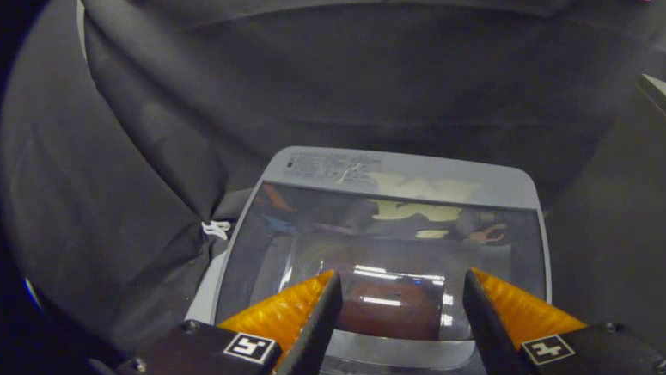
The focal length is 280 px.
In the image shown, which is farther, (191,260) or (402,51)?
(191,260)

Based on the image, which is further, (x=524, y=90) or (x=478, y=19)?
(x=524, y=90)

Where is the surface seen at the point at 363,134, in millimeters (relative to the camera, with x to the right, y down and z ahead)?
(70, -142, 638)

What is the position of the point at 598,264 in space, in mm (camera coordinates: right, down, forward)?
(277, 110, 185)

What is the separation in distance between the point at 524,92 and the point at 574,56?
15.0 centimetres

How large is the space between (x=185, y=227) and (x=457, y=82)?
39.98 inches

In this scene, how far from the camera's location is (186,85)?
57.5cm

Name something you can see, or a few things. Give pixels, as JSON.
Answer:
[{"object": "black cloth wall", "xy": [135, 138]}, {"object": "washing machine", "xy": [384, 267]}]

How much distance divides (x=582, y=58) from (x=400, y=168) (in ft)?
1.560

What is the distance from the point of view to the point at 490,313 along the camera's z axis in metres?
0.095

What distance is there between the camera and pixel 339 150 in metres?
0.344

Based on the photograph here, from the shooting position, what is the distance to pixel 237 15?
408mm

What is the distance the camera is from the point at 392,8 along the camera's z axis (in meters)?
0.353

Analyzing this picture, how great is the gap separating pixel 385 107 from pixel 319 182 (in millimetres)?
321

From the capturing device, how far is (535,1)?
0.258 metres

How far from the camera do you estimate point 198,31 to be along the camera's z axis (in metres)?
0.444

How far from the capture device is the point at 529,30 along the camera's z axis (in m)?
0.314
